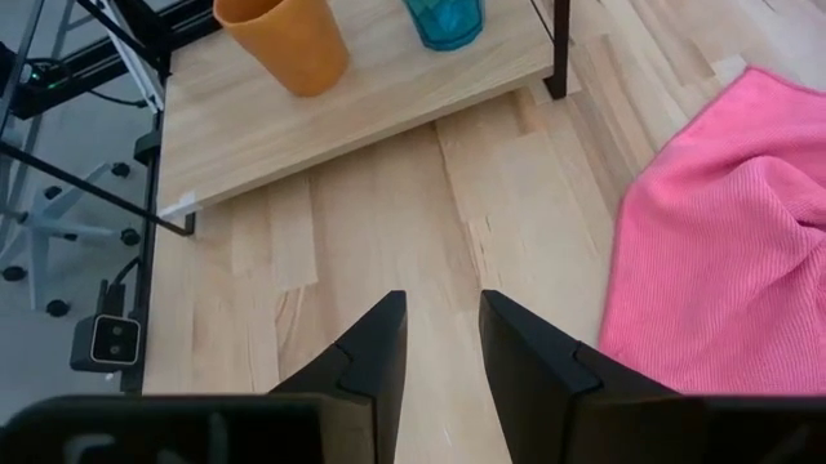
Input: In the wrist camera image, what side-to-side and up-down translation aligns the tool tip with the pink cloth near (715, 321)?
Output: right by 18.3 cm / down by 8.7 cm
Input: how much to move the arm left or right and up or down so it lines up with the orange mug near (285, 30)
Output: left by 10.9 cm / up by 9.3 cm
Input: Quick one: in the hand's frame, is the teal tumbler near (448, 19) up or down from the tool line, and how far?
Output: up by 10.3 cm
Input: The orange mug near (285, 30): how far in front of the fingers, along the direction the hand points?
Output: 26.8 cm
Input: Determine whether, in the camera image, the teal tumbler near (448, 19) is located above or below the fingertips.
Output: above
